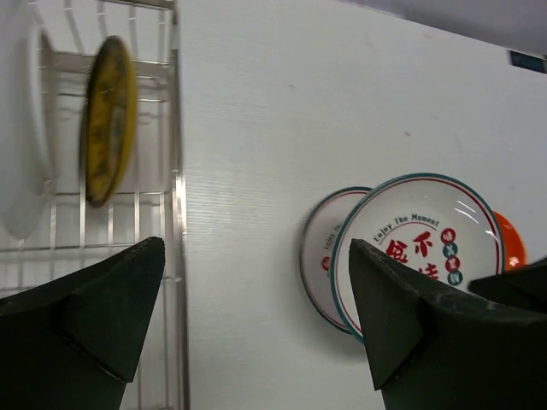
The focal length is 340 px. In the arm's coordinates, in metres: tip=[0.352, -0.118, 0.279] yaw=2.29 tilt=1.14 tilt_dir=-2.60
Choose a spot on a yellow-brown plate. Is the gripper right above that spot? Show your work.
Yellow-brown plate: at (107, 120)
Going straight down, the gripper lands at: (183, 270)
Error right in the picture ≈ -0.091 m
Error up in the picture ≈ 0.145 m
Picture right, in the arm's axes = (cos(yaw), sin(yaw)) = (cos(2.29), sin(2.29)) = (-0.659, 0.752)
Picture up, in the arm's axes = (-sin(yaw), cos(yaw)) = (-0.752, -0.659)
Move = error right · picture right + error up · picture up = -0.091 · (-0.659, 0.752) + 0.145 · (-0.752, -0.659) = (-0.049, -0.164) m
Goal = tip + move = (0.352, -0.118) + (-0.049, -0.164) = (0.303, -0.282) m
Length of the move = √((-0.049)² + (-0.164)²) = 0.171 m
Lined up (within 0.02 m)? 0.171 ≥ 0.02, so no
